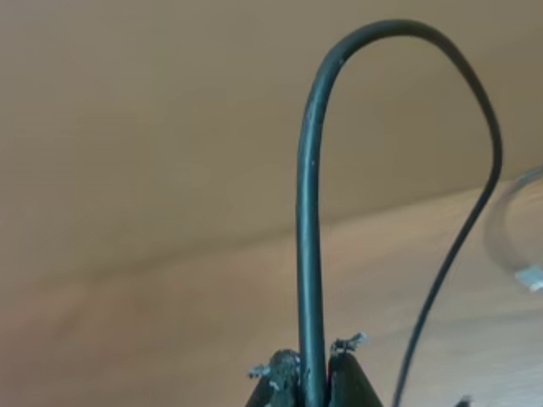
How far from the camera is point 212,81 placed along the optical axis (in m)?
0.507

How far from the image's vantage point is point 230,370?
0.615 m

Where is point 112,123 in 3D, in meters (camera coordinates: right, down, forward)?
(-0.157, -0.081, 0.551)

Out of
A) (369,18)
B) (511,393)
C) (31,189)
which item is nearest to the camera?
(369,18)

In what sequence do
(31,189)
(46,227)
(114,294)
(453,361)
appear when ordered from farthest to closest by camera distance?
(114,294)
(46,227)
(31,189)
(453,361)

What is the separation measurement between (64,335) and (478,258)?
1.777 ft

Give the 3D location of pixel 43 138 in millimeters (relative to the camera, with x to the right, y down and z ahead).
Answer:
(-230, -67, 566)

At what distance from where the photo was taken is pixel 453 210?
2.021ft

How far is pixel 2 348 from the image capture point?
0.775 meters

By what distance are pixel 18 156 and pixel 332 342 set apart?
0.388 meters

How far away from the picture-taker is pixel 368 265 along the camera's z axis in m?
0.620

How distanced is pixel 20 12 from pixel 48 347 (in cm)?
46.1

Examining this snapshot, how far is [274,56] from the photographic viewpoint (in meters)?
0.484

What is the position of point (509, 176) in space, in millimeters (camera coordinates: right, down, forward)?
(284, -32, 607)

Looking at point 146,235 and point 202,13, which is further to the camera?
point 146,235

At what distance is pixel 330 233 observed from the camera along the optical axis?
2.192 feet

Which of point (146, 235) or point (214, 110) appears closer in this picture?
point (214, 110)

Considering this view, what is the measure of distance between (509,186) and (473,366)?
22.0 centimetres

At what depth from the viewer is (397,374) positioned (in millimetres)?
535

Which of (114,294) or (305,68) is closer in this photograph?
(305,68)

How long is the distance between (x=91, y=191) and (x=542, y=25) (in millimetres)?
504

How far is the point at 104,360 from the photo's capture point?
2.278 feet

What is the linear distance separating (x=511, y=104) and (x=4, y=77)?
1.610 ft
